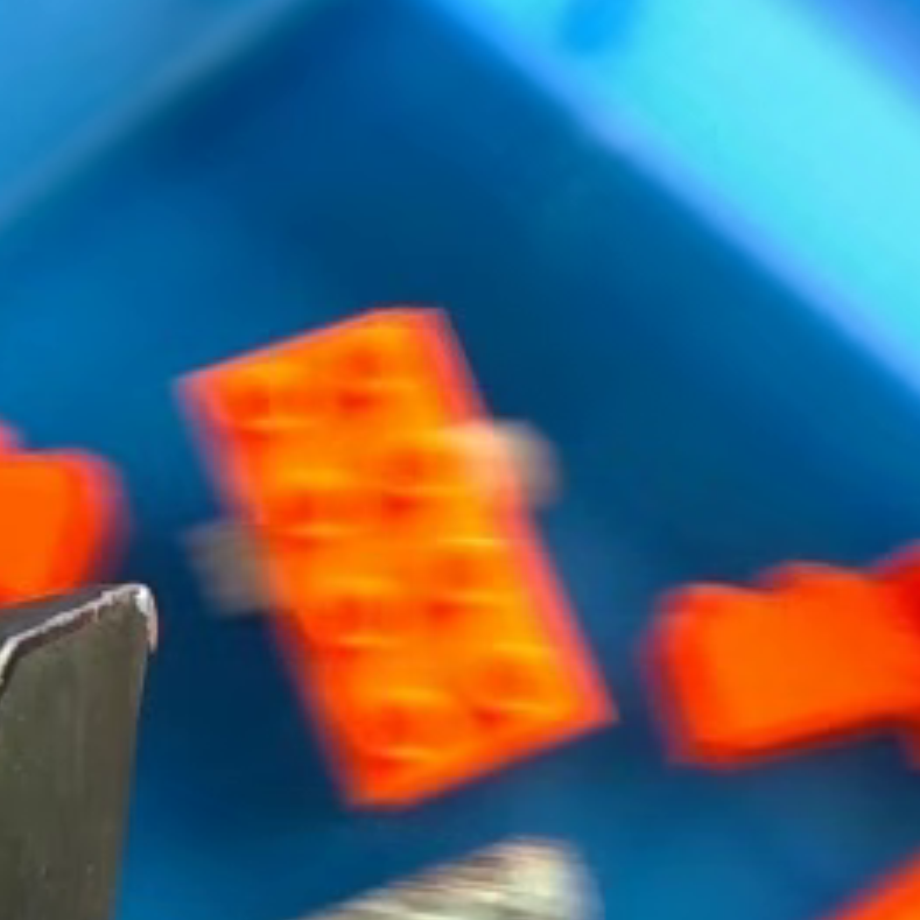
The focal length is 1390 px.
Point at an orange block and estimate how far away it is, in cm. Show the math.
Position in the image: (442, 669)
Opposite edges: (308, 336), (485, 770)
Apparent size = sqrt((485 - 308)**2 + (770 - 336)**2) = 469 px
Actual size ~ 5.4 cm
Distance = focal length * actual size / apparent size = 1390 * 5.4 / 469 = 16.0 cm
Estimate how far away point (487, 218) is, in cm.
19.0
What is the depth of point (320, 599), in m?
0.154
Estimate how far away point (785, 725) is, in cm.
16.1
